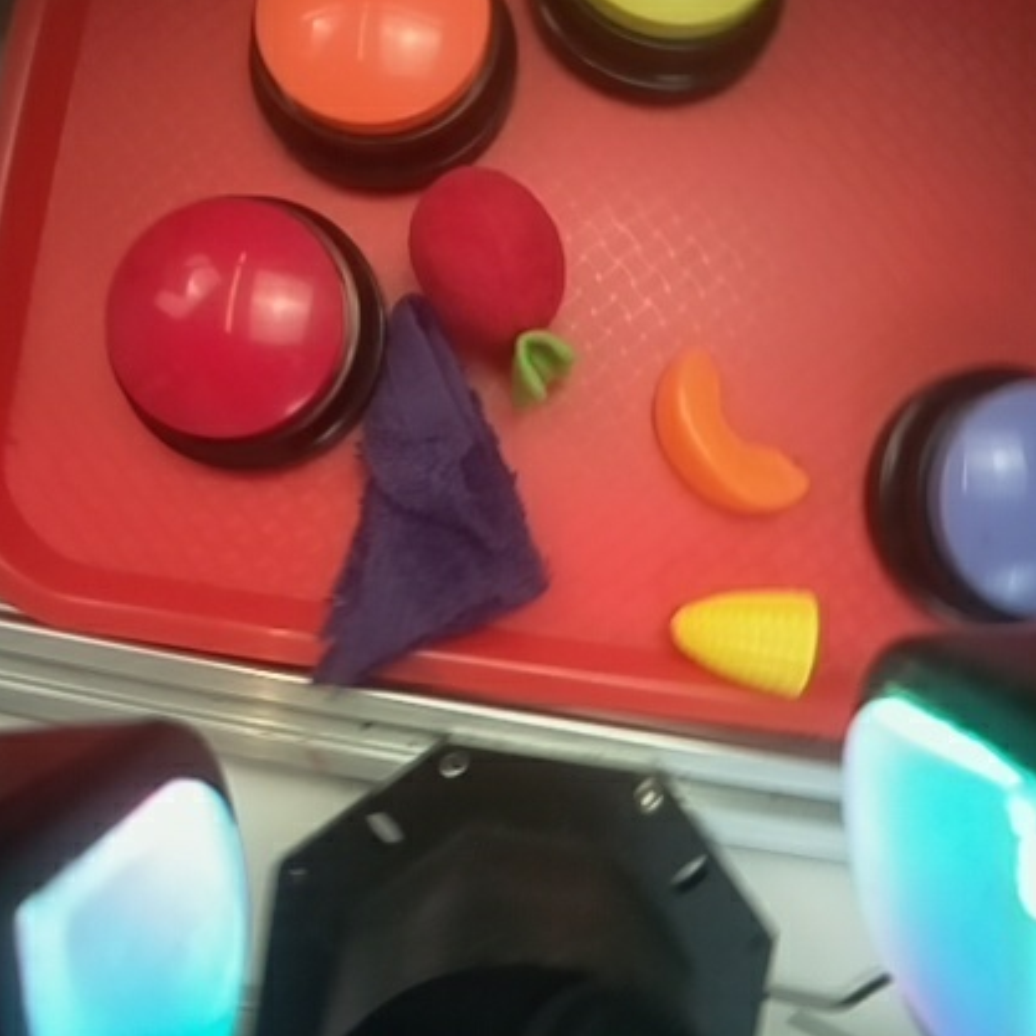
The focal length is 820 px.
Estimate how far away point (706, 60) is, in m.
0.26
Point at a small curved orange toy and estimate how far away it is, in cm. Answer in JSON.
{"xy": [721, 436], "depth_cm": 26.1}
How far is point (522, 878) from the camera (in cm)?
21.5
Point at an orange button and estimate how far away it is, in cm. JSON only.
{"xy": [376, 26], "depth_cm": 23.6}
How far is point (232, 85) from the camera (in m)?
0.27
